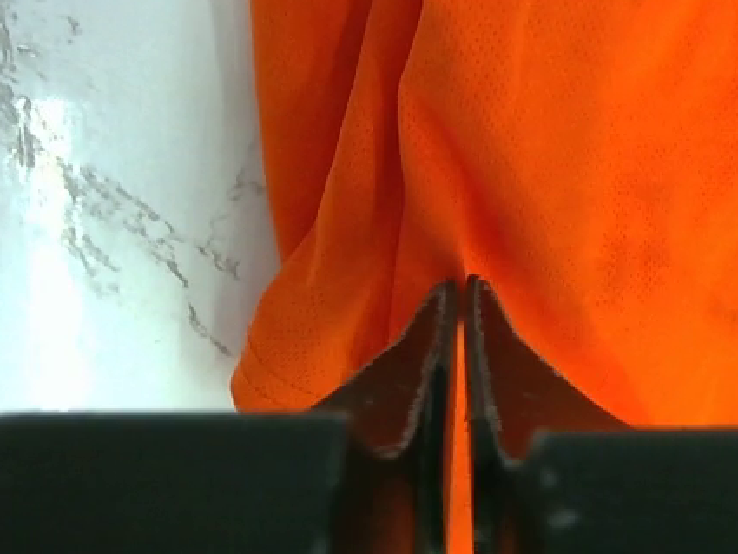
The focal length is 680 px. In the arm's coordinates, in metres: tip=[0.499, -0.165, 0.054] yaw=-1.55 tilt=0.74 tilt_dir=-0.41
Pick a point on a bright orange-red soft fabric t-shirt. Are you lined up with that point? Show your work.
Bright orange-red soft fabric t-shirt: pixel (683, 141)
Spot straight below the gripper: (409, 251)
Gap right in the image ≈ 0.055 m
Gap up in the image ≈ 0.032 m
Image right, in the arm's axes = (cos(yaw), sin(yaw)) = (cos(-1.55), sin(-1.55)) = (0.021, -1.000)
Image up, in the arm's axes = (-sin(yaw), cos(yaw)) = (1.000, 0.021)
Move = gap right · image right + gap up · image up = 0.055 · (0.021, -1.000) + 0.032 · (1.000, 0.021) = (0.033, -0.054) m
Target = tip + move = (0.499, -0.165) + (0.033, -0.054) = (0.532, -0.219) m
Distance to move = √(0.033² + (-0.054)²) = 0.063 m
Lined up (within 0.02 m)? 0.063 ≥ 0.02, so no
